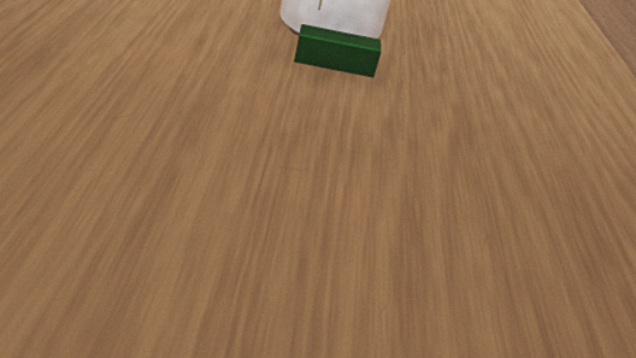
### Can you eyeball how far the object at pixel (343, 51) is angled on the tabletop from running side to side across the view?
~3 deg

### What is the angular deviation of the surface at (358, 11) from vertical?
~0 deg

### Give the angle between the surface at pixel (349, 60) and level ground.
~90 deg

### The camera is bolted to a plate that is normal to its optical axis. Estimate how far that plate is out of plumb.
~38 deg

